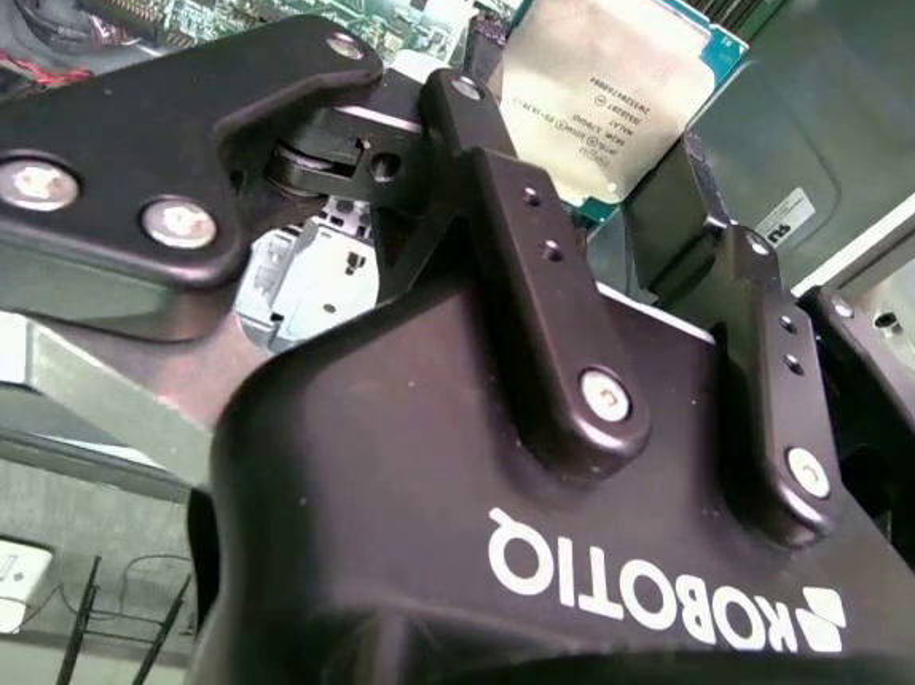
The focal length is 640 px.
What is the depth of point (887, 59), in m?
0.213
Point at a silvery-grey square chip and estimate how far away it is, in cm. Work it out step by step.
Position in the image: (616, 74)
Edge pixels: (512, 25), (677, 137)
Span in pixels = sqrt((677 - 512)**2 + (137 - 25)**2) = 199 px
Physical span ~ 4.1 cm
Distance = focal length * physical span / span in pixels = 640 * 4.1 / 199 = 13.2 cm
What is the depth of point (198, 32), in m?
0.290
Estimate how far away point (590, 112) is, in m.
0.130
